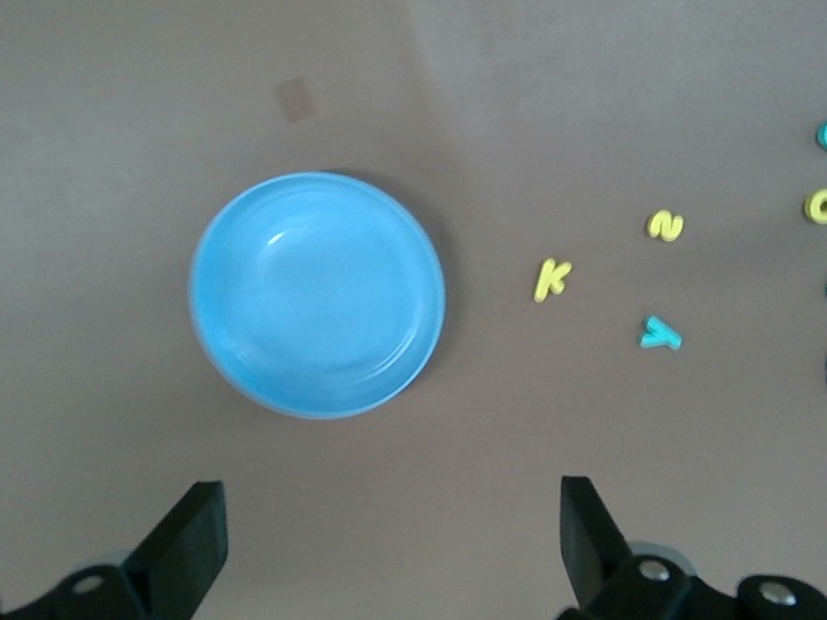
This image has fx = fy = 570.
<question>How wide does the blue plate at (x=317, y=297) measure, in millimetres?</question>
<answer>~198 millimetres</answer>
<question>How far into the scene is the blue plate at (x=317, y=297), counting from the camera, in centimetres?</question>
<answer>~46.2 centimetres</answer>
